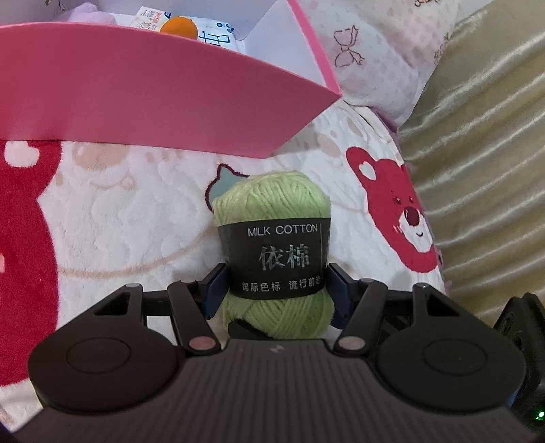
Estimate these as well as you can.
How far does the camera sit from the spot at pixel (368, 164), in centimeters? around 35.9 centimeters
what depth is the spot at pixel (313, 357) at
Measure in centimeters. around 5.6 centimeters
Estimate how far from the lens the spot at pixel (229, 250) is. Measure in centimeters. around 13.6 centimeters
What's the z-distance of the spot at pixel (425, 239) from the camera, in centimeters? around 37.5 centimeters
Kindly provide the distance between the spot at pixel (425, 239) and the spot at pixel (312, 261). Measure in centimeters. around 34.0 centimeters
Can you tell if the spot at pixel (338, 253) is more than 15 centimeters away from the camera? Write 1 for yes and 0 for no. 1
